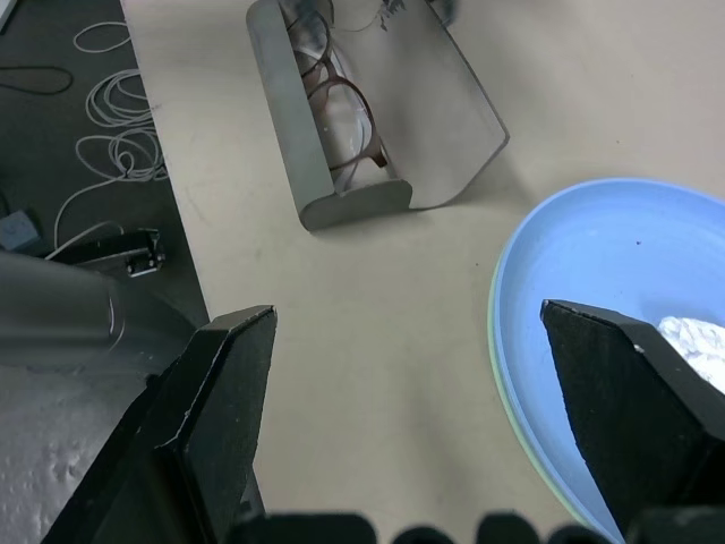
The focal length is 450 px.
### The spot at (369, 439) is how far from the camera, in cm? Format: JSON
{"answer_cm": 18.9}

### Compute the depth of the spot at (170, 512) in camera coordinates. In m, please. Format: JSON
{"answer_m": 0.061}

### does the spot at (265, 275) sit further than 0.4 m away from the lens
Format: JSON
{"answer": false}

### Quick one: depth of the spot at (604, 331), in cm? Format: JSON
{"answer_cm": 8.0}

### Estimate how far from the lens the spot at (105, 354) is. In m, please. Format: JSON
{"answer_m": 0.444}

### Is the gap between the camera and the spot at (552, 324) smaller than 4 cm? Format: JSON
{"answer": false}

